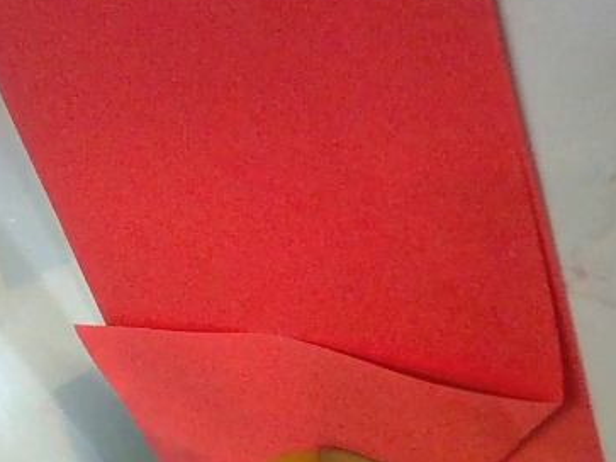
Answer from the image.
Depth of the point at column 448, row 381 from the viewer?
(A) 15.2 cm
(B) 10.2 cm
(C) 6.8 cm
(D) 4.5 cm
(C) 6.8 cm
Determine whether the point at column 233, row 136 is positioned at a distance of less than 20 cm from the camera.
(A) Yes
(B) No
(A) Yes
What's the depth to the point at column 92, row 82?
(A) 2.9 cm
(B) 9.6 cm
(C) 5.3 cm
(B) 9.6 cm
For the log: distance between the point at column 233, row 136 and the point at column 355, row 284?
2.2 cm
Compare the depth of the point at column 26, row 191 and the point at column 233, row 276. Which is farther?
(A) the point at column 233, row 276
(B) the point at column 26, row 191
(B) the point at column 26, row 191
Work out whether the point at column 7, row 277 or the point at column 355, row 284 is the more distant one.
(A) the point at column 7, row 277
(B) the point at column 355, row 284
(A) the point at column 7, row 277
